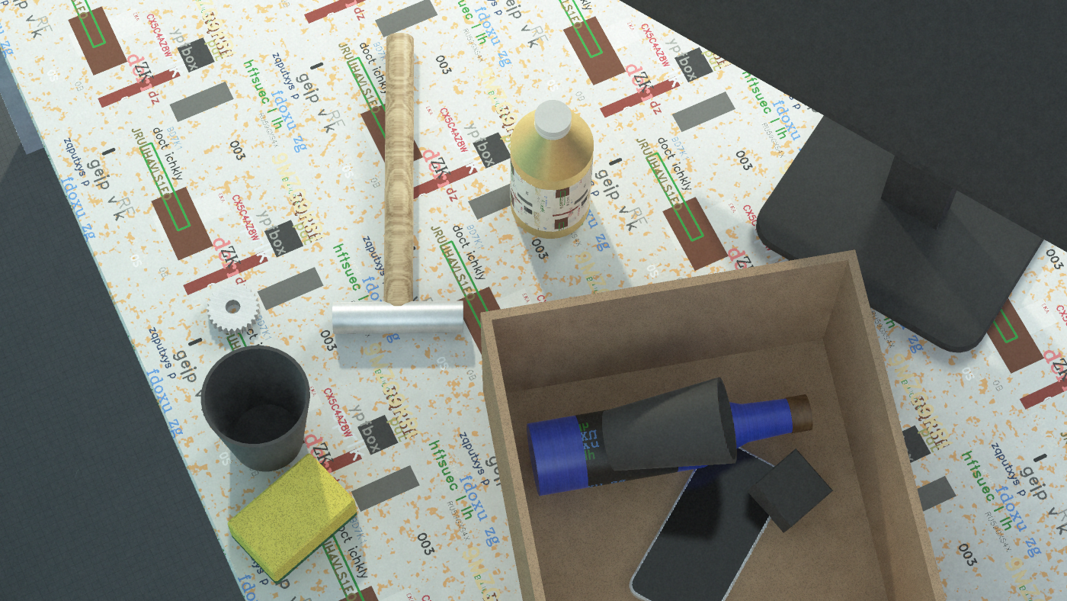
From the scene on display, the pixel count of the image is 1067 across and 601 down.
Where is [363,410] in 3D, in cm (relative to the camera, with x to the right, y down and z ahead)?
(-14.3, 9.3, 202.0)

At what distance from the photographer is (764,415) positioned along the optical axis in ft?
6.450

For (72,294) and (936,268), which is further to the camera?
(72,294)

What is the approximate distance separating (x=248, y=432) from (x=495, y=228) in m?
0.279

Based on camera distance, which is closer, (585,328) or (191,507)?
(585,328)

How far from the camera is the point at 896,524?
6.152 feet

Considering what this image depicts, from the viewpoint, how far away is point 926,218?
2071mm

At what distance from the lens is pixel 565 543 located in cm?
197.3

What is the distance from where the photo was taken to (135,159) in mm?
2109

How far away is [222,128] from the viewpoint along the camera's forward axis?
2.122 metres

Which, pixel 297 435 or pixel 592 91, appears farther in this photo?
pixel 592 91

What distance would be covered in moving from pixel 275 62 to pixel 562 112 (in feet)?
1.083

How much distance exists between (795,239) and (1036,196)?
0.786 ft

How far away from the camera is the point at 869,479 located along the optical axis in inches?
76.67

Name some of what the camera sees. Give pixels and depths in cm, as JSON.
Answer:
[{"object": "cup", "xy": [672, 429], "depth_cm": 187.7}, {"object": "sponge", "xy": [293, 518], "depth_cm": 194.6}]

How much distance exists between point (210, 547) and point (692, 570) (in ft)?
3.547

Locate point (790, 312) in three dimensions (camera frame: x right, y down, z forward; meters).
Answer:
(0.211, 0.010, 1.973)

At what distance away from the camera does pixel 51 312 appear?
3019 millimetres
